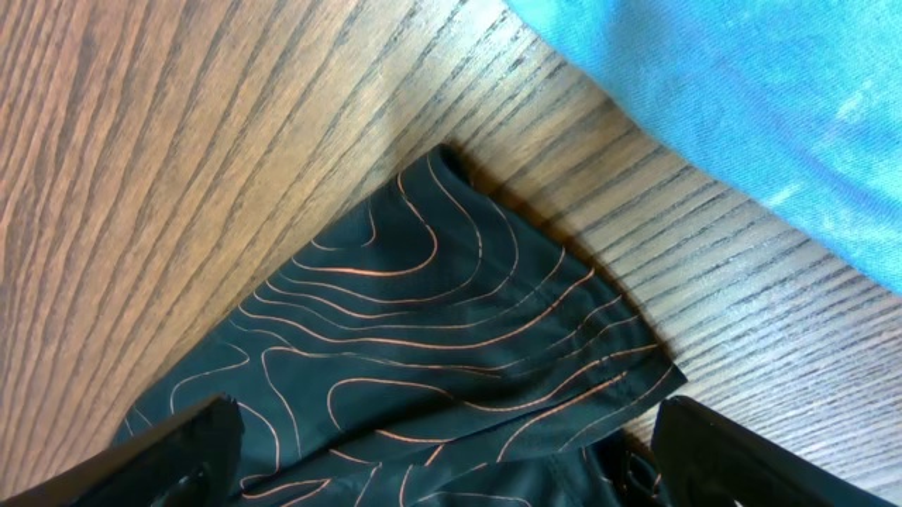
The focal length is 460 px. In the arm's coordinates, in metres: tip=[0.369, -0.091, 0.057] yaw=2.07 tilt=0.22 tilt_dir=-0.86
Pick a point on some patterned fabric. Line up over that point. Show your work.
Patterned fabric: pixel (433, 357)
Going straight down, the gripper lands at: (485, 284)
Error right in the picture: about -0.019 m
Error up in the picture: about -0.037 m
Picture right, in the arm's axes = (cos(yaw), sin(yaw)) = (cos(2.07), sin(2.07)) = (-0.479, 0.878)
Picture up, in the arm's axes = (-sin(yaw), cos(yaw)) = (-0.878, -0.479)
Move = error right * picture right + error up * picture up = -0.019 * (-0.479, 0.878) + (-0.037) * (-0.878, -0.479) = (0.042, 0.001) m
Goal = tip + move = (0.369, -0.091) + (0.042, 0.001) = (0.411, -0.090) m
Distance to move = sqrt(0.042^2 + 0.001^2) = 0.042 m
Already lined up (within 0.02 m)? 0.042 >= 0.02, so no
